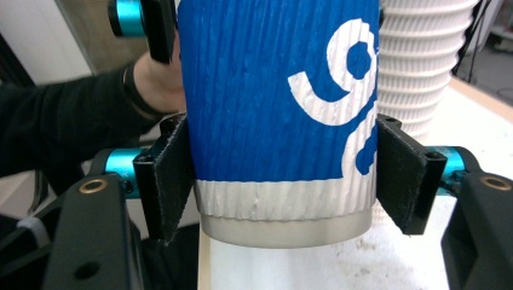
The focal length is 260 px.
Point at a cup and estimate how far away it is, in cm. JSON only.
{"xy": [280, 56], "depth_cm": 7.3}
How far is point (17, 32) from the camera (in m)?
2.104
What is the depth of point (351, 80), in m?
0.077
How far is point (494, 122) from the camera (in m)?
0.443
